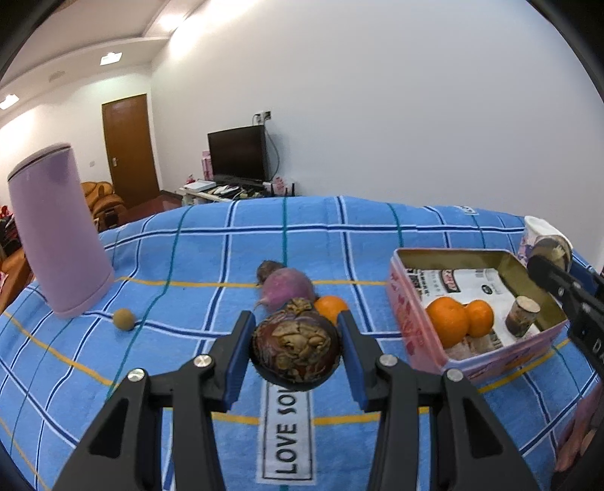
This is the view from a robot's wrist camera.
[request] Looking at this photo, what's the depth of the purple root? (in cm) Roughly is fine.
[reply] 20
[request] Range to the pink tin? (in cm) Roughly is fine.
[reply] 16
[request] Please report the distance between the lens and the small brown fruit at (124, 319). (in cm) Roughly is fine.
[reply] 19
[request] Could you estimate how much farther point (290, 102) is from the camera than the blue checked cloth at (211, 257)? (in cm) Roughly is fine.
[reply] 107
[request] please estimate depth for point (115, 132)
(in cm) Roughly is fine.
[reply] 263
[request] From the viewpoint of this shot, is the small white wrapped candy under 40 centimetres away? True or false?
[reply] Not found.
